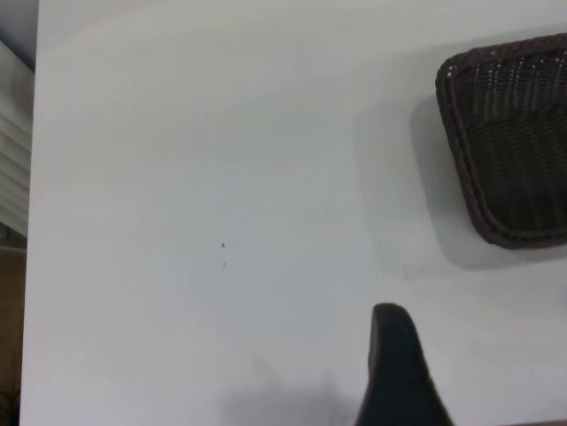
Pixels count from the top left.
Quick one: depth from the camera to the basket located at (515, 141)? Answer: 57.1 centimetres
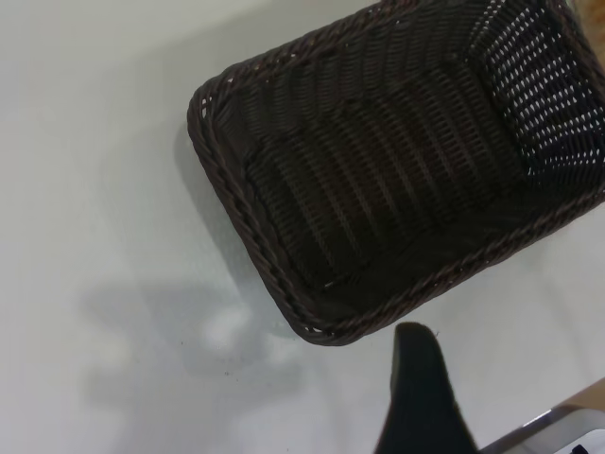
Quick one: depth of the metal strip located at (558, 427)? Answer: 51.2 centimetres
